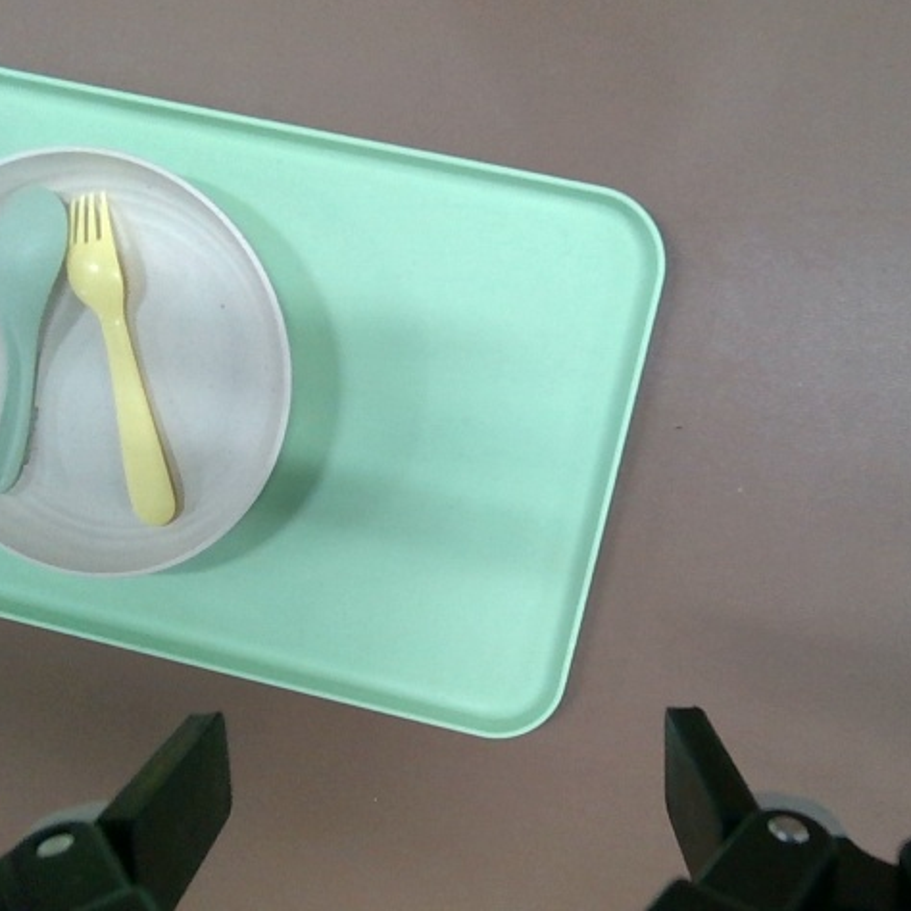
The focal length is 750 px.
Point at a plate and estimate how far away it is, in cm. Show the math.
Location: (208, 325)
Opposite edges: (70, 148), (103, 573)
Apparent span = sqrt((103 - 70)**2 + (573 - 148)**2) = 426 px
True span ~ 19.6 cm
Distance from the camera = focal length * true span / apparent span = 750 * 19.6 / 426 = 34.5 cm
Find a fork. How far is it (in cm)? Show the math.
Location: (93, 266)
Opposite edges: (78, 198), (153, 524)
Apparent span = sqrt((153 - 78)**2 + (524 - 198)**2) = 335 px
True span ~ 15.6 cm
Distance from the camera = focal length * true span / apparent span = 750 * 15.6 / 335 = 34.9 cm
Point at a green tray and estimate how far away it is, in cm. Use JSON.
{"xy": [404, 573], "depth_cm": 36.5}
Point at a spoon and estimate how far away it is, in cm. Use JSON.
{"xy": [27, 239], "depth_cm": 33.2}
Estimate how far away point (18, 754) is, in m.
0.404
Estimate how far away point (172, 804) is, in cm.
12.4
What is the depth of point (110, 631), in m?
0.384
